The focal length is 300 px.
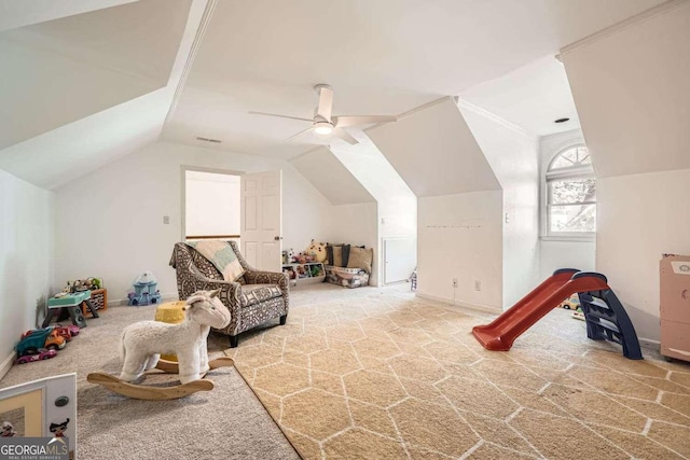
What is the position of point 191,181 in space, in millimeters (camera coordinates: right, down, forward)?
(-3527, -1114, 6809)

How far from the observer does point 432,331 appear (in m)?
3.05

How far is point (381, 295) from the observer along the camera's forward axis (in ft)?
15.1

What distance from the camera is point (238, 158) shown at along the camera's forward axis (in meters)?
5.18

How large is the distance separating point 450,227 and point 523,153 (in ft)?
4.56

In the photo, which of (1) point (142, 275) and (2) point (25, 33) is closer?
(2) point (25, 33)

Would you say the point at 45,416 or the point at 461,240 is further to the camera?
the point at 461,240

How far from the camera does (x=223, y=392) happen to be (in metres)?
1.92

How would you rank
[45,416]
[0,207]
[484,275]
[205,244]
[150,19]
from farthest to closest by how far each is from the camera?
[484,275] > [205,244] > [0,207] > [150,19] > [45,416]

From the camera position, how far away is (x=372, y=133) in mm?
3992

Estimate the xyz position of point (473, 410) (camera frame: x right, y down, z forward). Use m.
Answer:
(0.75, 1.05, 1.72)

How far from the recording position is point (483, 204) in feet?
12.6

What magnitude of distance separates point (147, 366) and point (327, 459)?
1435 millimetres

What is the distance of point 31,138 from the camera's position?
1.92 m

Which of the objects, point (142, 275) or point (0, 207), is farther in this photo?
point (142, 275)

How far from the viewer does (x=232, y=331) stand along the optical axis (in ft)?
8.63

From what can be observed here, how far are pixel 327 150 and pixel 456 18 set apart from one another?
3162mm

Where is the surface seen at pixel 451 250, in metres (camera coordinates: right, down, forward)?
(1.50, 0.29, 4.18)

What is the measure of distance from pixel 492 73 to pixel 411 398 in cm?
264

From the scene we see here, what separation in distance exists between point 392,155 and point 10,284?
4057 millimetres

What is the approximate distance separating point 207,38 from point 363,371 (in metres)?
2.62

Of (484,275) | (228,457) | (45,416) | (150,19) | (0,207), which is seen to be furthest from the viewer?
(484,275)

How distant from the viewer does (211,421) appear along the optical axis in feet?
5.36
